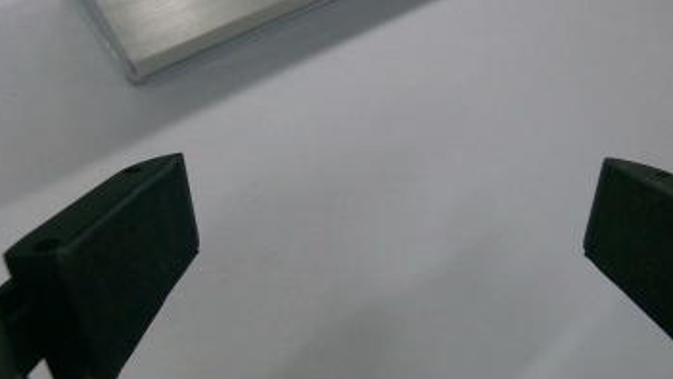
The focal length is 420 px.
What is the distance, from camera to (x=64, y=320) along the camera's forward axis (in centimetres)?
6.3

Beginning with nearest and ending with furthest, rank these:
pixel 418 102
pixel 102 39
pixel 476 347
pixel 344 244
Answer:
pixel 476 347, pixel 344 244, pixel 418 102, pixel 102 39

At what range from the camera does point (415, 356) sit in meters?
0.140

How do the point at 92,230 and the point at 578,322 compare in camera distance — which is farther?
the point at 578,322

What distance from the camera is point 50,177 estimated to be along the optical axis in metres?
0.203

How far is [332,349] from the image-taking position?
0.473 ft

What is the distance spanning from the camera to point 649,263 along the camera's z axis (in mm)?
77

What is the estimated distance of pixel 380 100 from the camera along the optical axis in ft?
0.711

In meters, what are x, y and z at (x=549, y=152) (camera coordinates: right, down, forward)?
(0.099, -0.017, 0.187)

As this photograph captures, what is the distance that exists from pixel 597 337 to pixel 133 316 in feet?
0.470

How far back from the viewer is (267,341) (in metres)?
0.148

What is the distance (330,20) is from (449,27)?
0.075 m

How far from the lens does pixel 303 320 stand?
151 millimetres

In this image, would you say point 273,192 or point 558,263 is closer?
point 558,263

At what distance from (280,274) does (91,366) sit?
9.8 cm

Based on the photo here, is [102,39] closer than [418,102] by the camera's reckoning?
No

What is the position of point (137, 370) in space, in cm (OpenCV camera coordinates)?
(-6.7, 6.2, 14.6)

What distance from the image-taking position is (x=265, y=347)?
0.482ft

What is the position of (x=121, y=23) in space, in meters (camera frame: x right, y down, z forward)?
(-0.126, -0.098, 0.251)

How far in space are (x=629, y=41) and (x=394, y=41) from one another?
0.138 meters

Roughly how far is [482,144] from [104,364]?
17.1 cm

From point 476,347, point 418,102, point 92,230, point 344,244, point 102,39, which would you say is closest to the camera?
point 92,230

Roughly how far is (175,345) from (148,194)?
0.300ft
